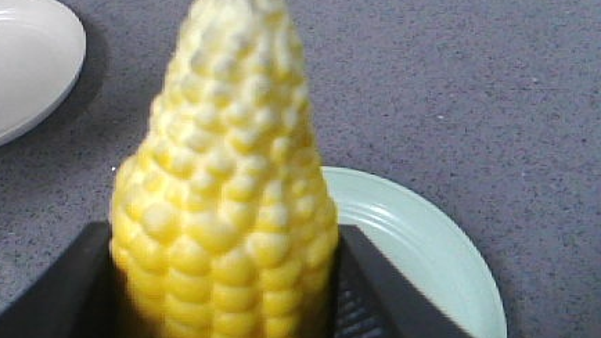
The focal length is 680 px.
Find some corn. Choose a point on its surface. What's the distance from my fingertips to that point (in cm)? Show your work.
Where the fingertips would meet: pixel (225, 272), depth ≈ 12.0 cm
Corn: pixel (223, 214), depth ≈ 9.8 cm
Ahead = object depth − fingertip depth = 9.8 − 12.0 = -2.2 cm
Right of the fingertips ≈ 0.0 cm
Down from the fingertips ≈ -1.4 cm
Total distance = √(ahead² + right² + down²) = √((-2.2)² + 0.0² + (-1.4)²) = 2.6 cm
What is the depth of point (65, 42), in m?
0.602
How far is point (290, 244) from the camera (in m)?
0.100
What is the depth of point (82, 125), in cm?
54.9
